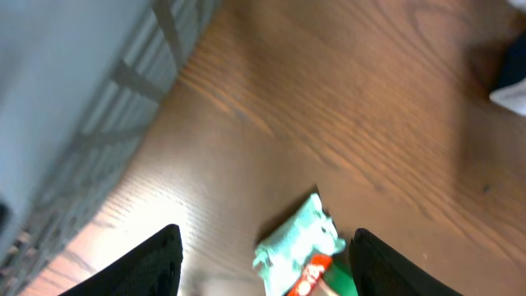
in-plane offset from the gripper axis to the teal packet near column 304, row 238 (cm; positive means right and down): (+5.0, +17.5)
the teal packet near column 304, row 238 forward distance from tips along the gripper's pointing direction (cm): 18.0
